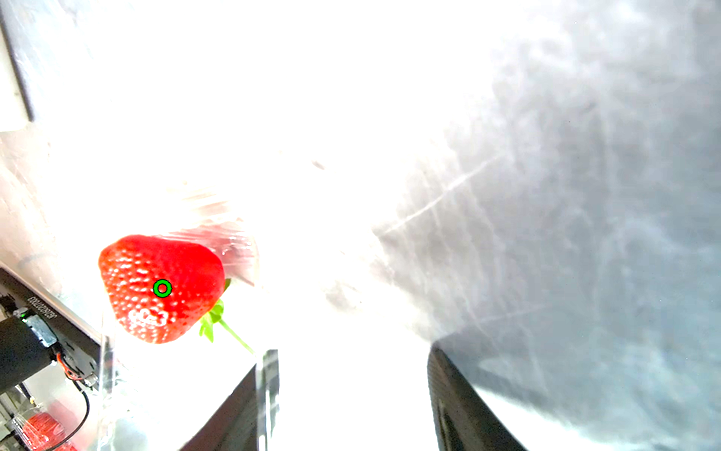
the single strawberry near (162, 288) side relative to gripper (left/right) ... Left.
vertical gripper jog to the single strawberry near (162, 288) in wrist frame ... Up by 2 centimetres.
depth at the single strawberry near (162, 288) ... 10 centimetres.
